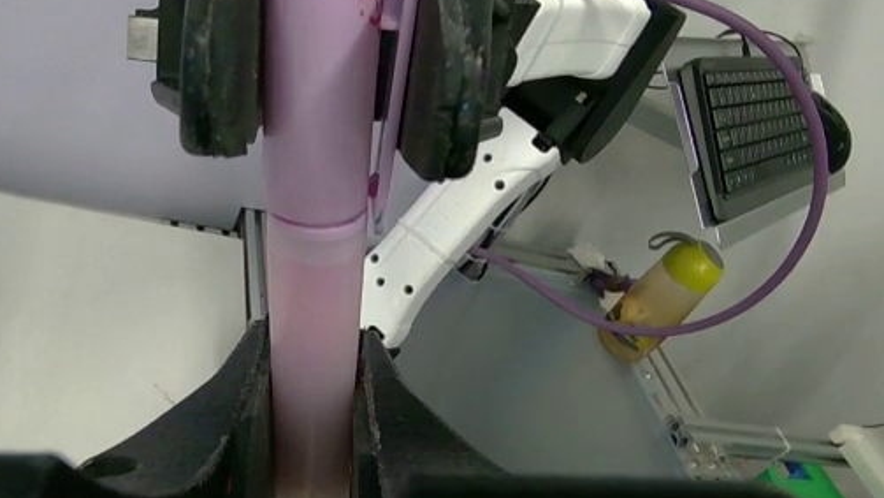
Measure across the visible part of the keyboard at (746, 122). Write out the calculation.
True size: about 14.3 cm
Edges: (730, 58), (766, 201)
Size in pixels = sqrt((766 - 730)^2 + (201 - 58)^2) = 147 px
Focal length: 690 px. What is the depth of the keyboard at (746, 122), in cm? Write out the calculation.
Depth = focal length * true size / size in pixels = 690 * 14.3 / 147 = 67.1 cm
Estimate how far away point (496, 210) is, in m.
0.501
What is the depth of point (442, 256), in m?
0.503
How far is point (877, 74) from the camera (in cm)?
93.2
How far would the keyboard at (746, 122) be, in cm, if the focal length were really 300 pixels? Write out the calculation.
Depth = focal length * true size / size in pixels = 300 * 14.3 / 147 = 29.2 cm
